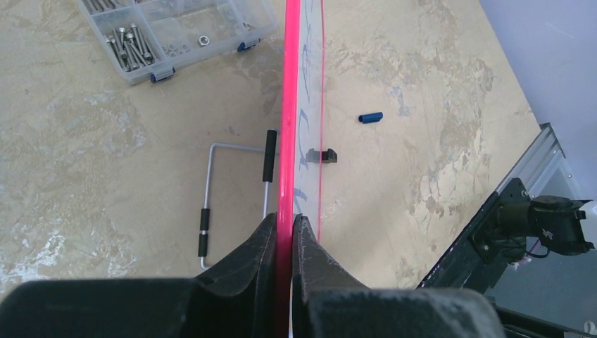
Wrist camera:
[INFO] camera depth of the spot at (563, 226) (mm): 465
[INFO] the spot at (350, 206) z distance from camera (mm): 454
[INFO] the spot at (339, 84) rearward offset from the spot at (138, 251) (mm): 138
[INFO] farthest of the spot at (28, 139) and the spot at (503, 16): spot at (503, 16)
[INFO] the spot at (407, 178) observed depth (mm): 509
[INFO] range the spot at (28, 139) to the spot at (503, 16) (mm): 847
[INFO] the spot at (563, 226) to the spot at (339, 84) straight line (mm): 413
